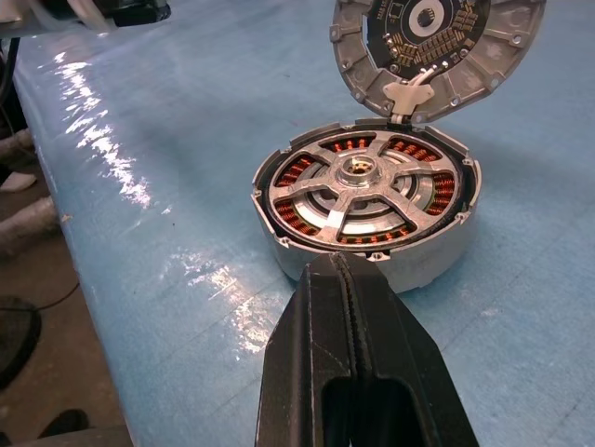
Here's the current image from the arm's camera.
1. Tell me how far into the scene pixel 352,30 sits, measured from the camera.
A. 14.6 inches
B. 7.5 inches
B
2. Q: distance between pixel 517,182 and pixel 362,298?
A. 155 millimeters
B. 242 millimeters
A
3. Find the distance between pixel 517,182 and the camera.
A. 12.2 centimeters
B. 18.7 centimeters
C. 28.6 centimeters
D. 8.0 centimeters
B
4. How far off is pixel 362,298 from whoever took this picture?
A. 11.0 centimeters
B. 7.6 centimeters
B
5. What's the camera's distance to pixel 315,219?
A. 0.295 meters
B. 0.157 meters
B
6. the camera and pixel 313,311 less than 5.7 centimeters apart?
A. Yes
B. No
B
